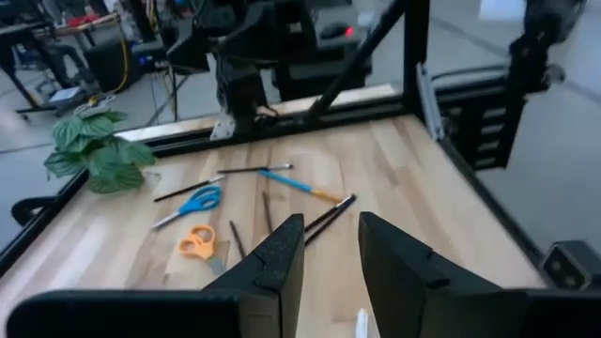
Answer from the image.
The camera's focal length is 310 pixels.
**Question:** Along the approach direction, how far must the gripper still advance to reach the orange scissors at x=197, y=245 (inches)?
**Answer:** 10.9 inches

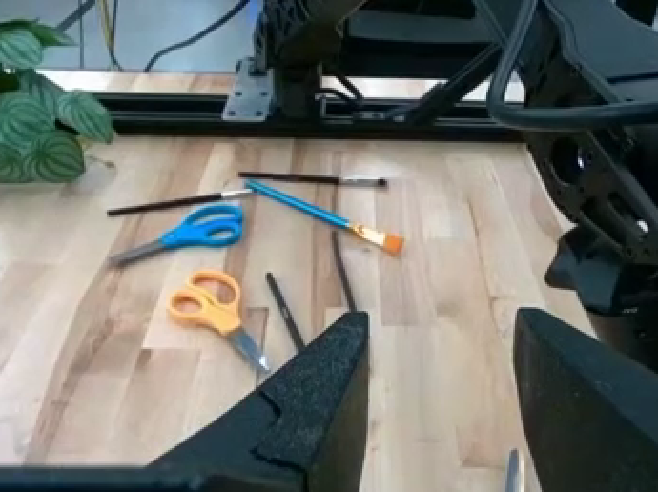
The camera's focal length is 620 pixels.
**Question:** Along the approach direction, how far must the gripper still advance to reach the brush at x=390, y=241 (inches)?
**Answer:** 16.5 inches

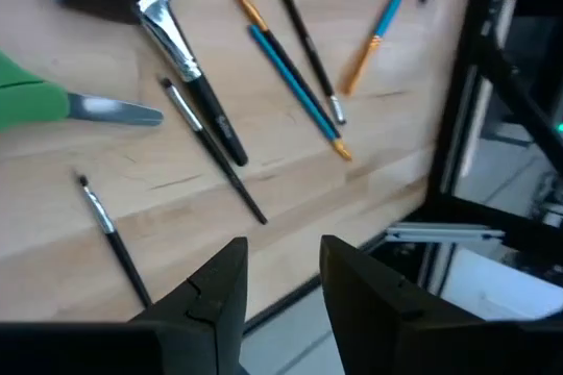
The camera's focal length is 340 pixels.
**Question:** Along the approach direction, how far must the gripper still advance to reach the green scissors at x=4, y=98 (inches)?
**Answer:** 1.7 inches

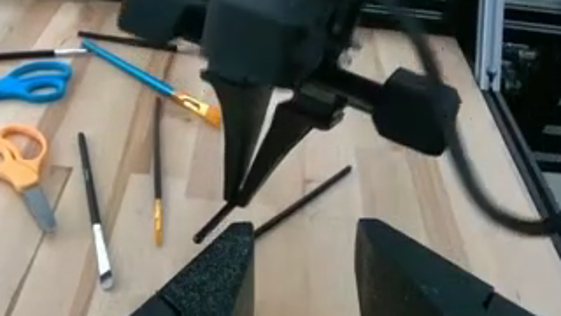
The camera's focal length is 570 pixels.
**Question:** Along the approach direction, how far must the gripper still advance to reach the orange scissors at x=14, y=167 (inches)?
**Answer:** 11.3 inches

